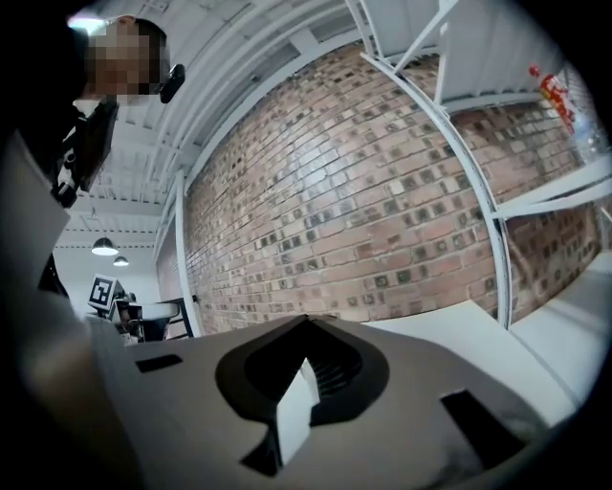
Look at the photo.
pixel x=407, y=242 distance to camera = 44cm
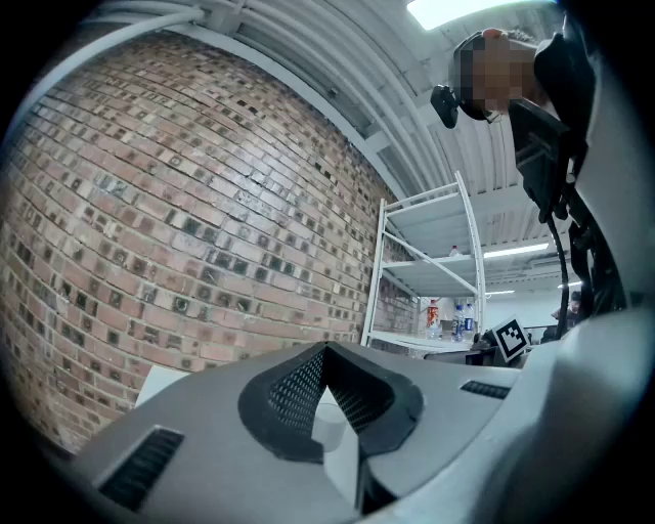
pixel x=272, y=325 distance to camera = 55cm
